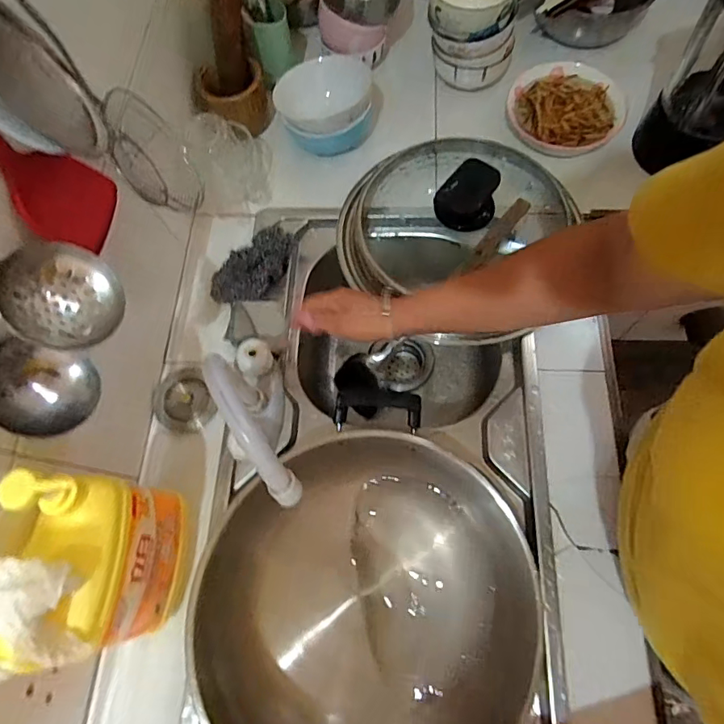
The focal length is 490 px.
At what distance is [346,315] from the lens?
1.728 ft

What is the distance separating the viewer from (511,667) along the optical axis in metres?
0.564

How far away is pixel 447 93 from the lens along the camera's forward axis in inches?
30.07

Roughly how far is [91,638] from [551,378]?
54.1cm

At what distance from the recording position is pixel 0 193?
15.98 inches

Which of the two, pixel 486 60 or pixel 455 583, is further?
pixel 486 60

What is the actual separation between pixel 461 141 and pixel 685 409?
0.555 metres

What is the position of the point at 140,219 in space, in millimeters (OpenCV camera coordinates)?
(-299, -195, 670)

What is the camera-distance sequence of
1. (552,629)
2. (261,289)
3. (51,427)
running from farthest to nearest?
(261,289) → (552,629) → (51,427)

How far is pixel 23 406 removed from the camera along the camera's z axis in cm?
40.3

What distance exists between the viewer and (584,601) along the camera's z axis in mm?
538

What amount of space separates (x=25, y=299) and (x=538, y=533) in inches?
22.23

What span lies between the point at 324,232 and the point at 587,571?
563mm

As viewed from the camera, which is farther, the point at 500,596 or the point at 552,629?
the point at 500,596

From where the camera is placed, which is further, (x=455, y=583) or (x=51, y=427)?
(x=455, y=583)

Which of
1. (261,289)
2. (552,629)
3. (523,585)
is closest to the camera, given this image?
(552,629)

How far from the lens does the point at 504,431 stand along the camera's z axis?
0.596 metres

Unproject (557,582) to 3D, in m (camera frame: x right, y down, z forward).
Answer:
(0.217, 0.242, 0.541)

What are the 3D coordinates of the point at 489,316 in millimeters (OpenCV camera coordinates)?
(127, -46, 477)

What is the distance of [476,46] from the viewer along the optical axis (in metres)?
0.682

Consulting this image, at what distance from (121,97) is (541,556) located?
0.681m

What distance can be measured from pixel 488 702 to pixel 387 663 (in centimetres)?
11.8

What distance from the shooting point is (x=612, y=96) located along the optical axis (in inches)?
27.48
